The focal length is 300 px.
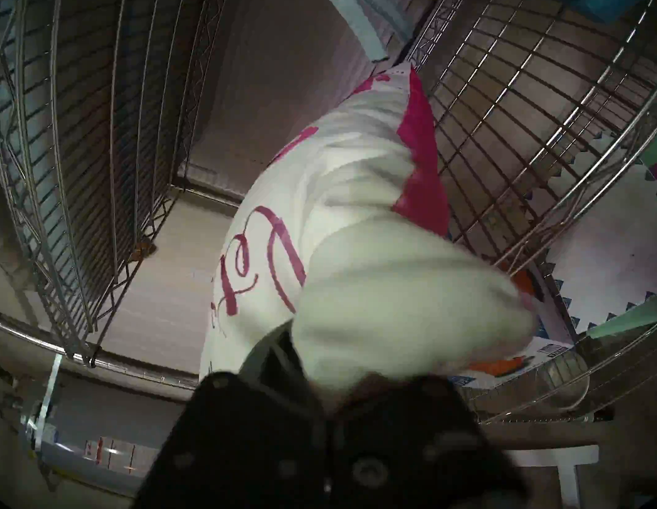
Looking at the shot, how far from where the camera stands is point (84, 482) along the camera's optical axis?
1401 millimetres

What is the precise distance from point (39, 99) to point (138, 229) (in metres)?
0.389

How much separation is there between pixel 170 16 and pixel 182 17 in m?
0.043

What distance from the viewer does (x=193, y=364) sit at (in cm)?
162.4

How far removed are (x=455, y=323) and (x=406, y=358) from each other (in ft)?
0.053

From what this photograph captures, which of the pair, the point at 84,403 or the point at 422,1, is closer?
the point at 422,1

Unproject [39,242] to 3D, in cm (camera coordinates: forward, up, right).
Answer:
(20.3, 0.8, -23.3)

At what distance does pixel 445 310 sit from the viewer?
3.12 inches

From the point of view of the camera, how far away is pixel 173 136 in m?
0.537

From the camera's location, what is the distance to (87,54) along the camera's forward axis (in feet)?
0.640

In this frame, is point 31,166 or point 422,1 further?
point 422,1

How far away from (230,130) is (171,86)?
1.022 feet

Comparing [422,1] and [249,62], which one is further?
[249,62]

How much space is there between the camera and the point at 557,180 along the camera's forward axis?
1.697 ft

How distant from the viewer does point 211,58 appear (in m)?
0.602

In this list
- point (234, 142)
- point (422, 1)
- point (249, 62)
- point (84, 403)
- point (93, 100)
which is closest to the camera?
point (93, 100)

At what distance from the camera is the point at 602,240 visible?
0.421m

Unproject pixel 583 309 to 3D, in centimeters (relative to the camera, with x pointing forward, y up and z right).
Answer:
(42.9, -9.0, 40.7)

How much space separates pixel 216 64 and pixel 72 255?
0.536m

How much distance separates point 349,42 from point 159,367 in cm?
70.5

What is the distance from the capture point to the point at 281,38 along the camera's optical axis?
0.581 m

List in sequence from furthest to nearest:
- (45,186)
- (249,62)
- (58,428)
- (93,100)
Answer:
(58,428) → (249,62) → (93,100) → (45,186)

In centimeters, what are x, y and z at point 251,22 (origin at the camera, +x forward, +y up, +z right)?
(55.4, 48.2, -15.9)
